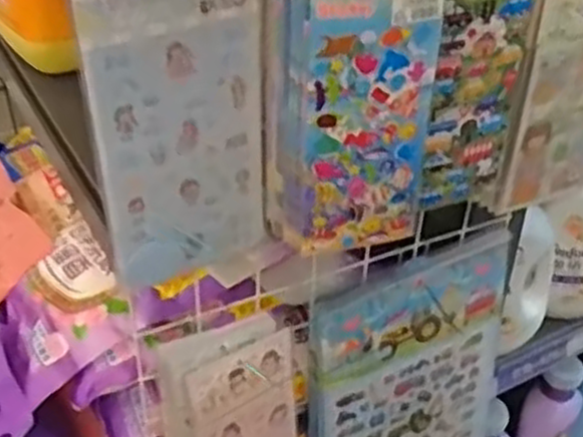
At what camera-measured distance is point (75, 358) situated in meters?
0.762

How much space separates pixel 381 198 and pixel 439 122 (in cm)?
7.6

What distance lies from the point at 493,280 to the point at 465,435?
24.2 centimetres

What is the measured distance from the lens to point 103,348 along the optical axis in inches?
30.01

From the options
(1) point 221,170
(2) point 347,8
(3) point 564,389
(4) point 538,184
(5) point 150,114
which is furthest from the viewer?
(3) point 564,389

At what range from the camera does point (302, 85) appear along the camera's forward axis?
50.7cm

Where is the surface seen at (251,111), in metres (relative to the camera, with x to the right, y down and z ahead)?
(-0.029, -0.077, 0.573)

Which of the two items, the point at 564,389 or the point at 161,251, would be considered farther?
the point at 564,389

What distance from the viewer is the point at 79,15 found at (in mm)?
476

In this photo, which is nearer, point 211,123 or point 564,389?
point 211,123

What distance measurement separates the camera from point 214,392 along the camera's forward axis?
662 mm

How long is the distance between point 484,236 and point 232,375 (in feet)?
0.981

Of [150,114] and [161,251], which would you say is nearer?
[150,114]

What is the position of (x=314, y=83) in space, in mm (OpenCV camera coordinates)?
(15, -86, 506)

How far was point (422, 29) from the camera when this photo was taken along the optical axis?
498 mm

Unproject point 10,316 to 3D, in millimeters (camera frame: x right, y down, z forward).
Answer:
(-294, 103, 831)

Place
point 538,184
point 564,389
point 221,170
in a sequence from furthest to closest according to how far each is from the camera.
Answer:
1. point 564,389
2. point 538,184
3. point 221,170

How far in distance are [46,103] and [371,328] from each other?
16.21 inches

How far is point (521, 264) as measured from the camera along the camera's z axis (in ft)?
3.291

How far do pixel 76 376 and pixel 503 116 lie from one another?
1.517 feet

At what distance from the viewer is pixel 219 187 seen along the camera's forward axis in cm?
59.1

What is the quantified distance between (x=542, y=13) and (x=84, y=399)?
1.705 ft

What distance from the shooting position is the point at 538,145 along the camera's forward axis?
0.665 meters
